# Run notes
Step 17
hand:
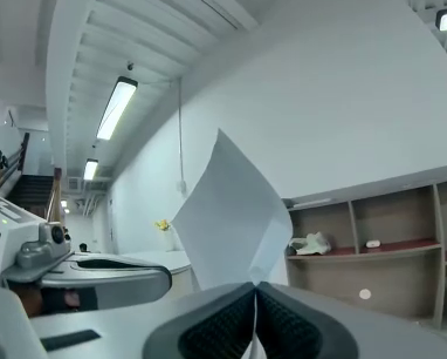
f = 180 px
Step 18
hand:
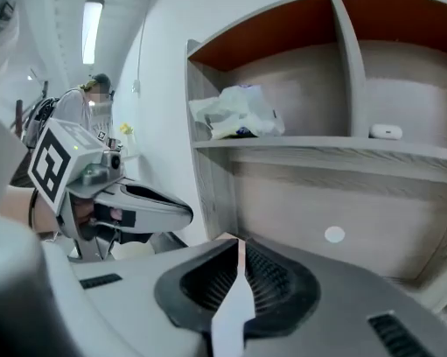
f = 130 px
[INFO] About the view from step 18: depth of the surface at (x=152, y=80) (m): 0.72
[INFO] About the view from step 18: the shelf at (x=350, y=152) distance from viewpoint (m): 0.17
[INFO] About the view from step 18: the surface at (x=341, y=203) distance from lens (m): 0.21
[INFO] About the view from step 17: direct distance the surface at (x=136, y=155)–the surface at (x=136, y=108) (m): 0.76
